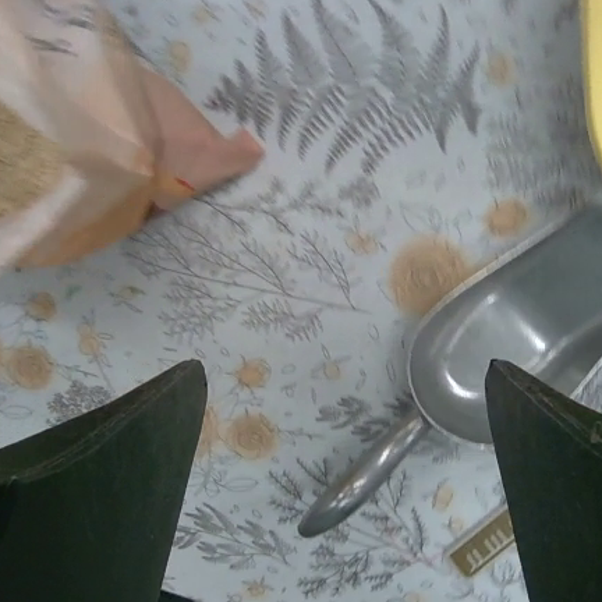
Please find the distance between the silver scoop and the gripper's fingertips.
Answer: 18.8 cm
Give the lateral move that would center the gripper on the small ruler.
Answer: Right: 7.9 cm
Relative to the hand, does the bag @ (22, 34) fall on the left or right?
Answer: Left
